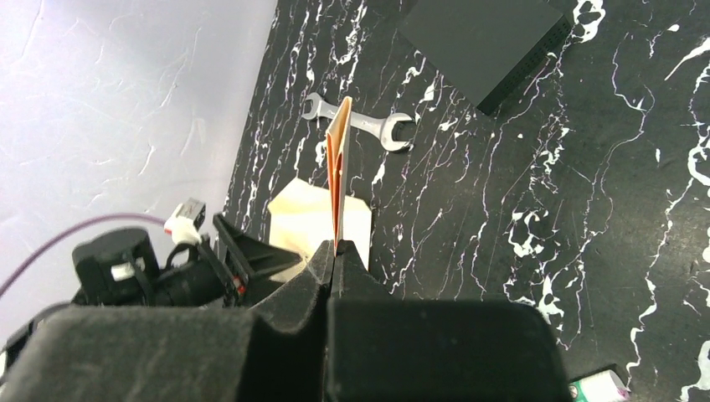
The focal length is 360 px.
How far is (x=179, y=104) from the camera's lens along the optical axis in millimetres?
669

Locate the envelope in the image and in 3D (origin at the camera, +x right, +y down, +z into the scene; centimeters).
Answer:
(313, 219), at (-5.8, 2.1, 49.9)

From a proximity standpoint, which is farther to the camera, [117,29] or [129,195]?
[129,195]

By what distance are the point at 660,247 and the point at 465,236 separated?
148 mm

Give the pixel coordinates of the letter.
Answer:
(337,175)

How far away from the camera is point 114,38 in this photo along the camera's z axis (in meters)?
0.580

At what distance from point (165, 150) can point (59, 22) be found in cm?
23.6

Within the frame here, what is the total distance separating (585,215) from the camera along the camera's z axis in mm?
287

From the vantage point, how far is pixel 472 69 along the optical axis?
0.349m

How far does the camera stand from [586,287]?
28.0 cm

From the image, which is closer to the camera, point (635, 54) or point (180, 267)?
point (635, 54)

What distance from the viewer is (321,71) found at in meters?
0.562

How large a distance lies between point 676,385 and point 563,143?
18.8cm

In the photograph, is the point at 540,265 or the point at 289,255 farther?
the point at 289,255

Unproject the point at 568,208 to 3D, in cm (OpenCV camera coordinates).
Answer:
(17.5, 0.3, 29.7)

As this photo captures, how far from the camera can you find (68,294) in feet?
2.058

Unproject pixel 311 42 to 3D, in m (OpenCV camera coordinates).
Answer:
(-0.073, -0.267, 0.594)

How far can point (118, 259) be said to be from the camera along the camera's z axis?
1.188ft

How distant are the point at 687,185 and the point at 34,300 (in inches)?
33.71
